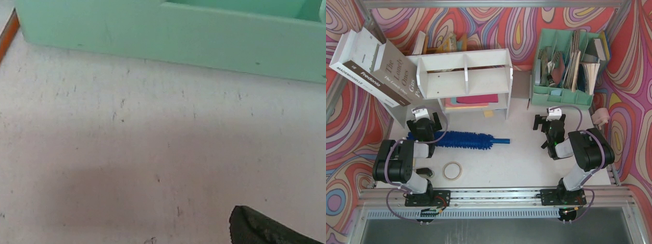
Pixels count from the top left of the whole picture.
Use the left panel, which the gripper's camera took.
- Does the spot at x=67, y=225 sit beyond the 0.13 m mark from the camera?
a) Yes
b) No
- a
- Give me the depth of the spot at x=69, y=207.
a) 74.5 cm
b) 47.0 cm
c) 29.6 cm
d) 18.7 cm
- d
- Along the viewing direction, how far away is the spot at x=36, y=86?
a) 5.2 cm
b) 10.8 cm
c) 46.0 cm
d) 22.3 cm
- d
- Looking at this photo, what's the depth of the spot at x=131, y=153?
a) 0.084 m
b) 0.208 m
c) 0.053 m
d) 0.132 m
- b
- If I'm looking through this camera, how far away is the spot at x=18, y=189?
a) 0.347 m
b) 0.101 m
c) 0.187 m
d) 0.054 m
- c
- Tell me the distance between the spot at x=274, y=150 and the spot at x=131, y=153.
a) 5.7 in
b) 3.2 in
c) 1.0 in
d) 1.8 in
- b
